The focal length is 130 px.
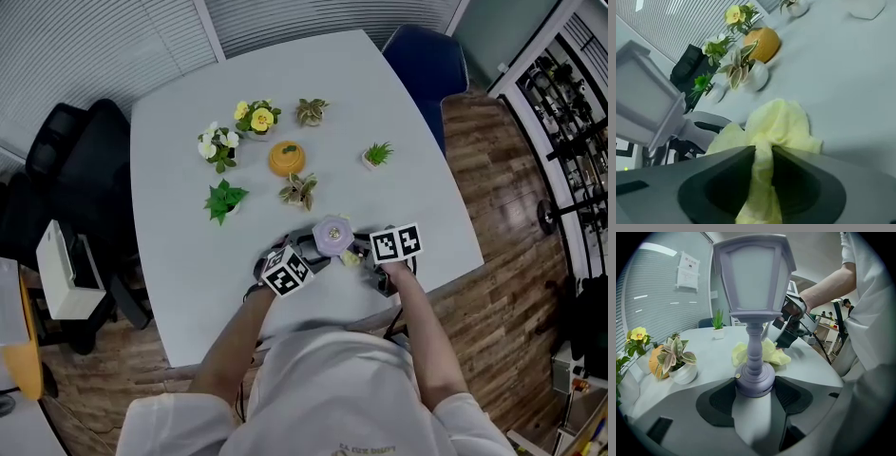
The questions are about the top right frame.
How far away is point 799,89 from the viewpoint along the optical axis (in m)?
0.163

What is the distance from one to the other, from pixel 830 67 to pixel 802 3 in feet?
0.777

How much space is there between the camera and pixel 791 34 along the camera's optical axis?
0.256m

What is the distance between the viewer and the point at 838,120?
0.108 meters

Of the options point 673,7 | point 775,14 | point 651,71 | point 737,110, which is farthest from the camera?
point 673,7

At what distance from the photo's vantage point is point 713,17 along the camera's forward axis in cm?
70.5

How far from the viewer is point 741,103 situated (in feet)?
0.885

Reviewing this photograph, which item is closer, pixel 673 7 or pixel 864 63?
pixel 864 63

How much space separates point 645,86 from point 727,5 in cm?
86.1

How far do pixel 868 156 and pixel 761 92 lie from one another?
0.609 feet

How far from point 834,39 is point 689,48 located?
1.036 m

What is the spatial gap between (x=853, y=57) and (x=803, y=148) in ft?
0.388

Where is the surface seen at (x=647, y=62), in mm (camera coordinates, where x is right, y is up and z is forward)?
(-80, 32, 71)

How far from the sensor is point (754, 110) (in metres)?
0.219

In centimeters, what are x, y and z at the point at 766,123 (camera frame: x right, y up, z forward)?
(1.1, -1.1, 12.7)

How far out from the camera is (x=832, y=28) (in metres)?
0.160

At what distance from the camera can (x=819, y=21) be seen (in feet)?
0.641

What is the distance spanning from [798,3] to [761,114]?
0.999 ft

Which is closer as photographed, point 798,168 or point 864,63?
point 798,168

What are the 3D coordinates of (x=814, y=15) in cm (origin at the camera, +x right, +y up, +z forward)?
(13.8, 21.9, 21.9)

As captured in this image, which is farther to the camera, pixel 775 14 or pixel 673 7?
pixel 673 7

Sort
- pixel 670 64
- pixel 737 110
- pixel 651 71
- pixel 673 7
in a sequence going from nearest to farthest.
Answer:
pixel 651 71, pixel 737 110, pixel 673 7, pixel 670 64

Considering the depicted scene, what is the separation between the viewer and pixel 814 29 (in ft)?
0.641
